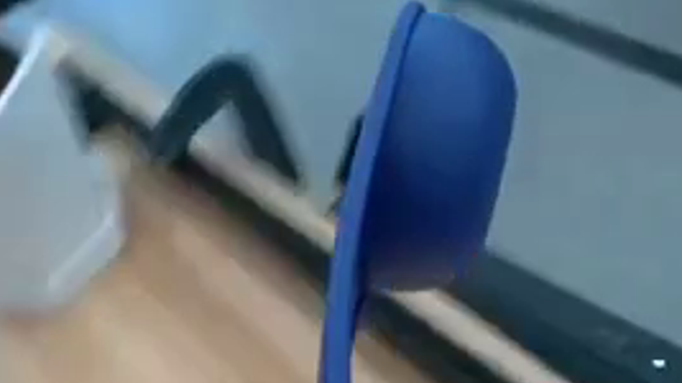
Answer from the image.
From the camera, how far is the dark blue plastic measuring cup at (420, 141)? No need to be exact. Roughly 0.1 metres
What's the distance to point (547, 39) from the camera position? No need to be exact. Roughly 1.9 metres
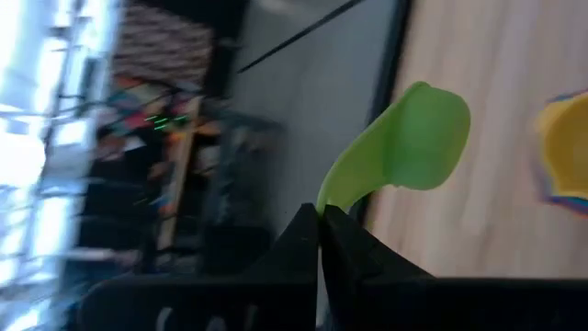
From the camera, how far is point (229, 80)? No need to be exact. Roughly 3.6 metres
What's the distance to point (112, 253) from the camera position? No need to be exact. Roughly 3.1 metres
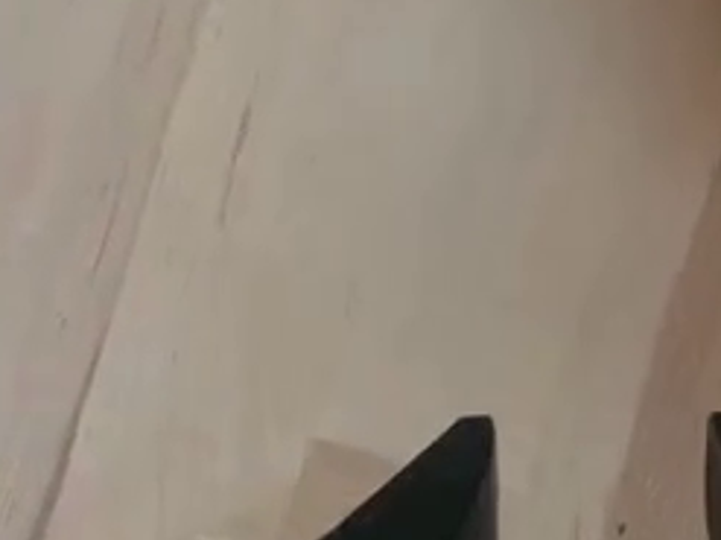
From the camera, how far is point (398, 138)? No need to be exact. Roughly 0.2 metres
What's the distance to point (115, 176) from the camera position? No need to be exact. Roughly 0.2 metres
